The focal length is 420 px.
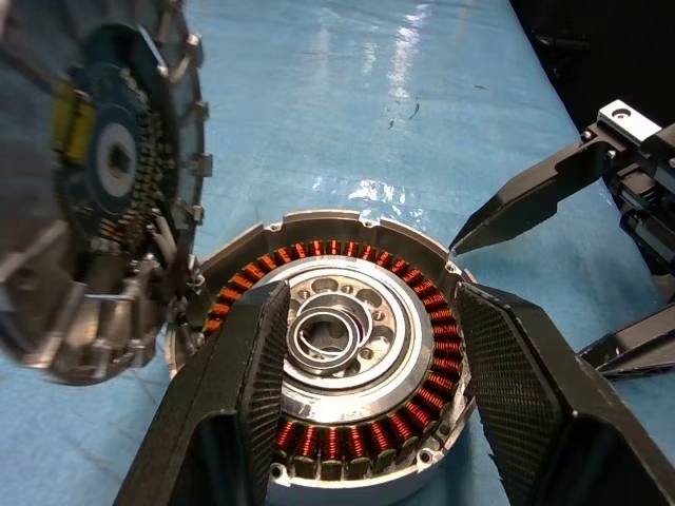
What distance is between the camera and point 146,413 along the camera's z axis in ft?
0.432

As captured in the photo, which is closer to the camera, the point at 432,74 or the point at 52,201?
the point at 52,201

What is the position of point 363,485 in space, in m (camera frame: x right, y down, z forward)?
(0.006, 0.055, 0.098)

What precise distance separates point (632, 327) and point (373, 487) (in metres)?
0.114

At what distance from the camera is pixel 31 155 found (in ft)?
0.208

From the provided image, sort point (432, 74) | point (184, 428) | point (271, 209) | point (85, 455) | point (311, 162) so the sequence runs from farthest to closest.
1. point (432, 74)
2. point (311, 162)
3. point (271, 209)
4. point (85, 455)
5. point (184, 428)

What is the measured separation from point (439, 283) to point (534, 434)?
3.09 inches

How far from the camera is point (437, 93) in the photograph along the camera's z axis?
1.047 ft

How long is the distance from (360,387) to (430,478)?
0.039 metres

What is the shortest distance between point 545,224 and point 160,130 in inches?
7.09

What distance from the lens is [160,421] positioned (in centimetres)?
6.3

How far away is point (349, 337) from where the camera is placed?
0.408 feet

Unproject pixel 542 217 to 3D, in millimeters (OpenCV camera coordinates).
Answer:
(93, -17, 187)

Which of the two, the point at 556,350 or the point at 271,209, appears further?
the point at 271,209

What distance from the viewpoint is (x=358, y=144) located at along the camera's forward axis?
0.258 meters

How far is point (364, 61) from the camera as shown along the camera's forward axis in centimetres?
36.2

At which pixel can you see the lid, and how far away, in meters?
[100, 199], 0.087 meters

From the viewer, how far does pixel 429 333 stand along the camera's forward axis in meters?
0.125
